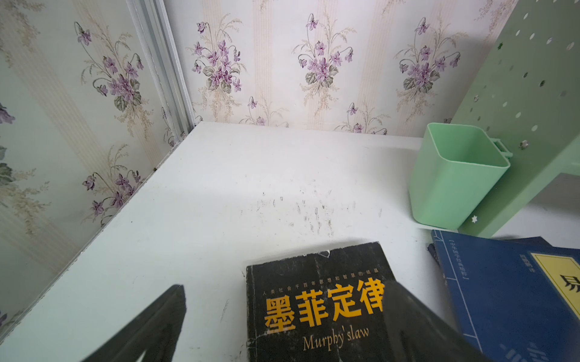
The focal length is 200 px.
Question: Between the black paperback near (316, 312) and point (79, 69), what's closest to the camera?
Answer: the black paperback near (316, 312)

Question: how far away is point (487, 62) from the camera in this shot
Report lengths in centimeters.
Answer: ~29.1 cm

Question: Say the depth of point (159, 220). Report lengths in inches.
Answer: ~11.0 in

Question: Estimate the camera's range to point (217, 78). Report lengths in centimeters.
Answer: ~47.4 cm

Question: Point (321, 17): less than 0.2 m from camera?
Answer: no

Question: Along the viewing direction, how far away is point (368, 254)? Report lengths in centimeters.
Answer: ~21.8 cm

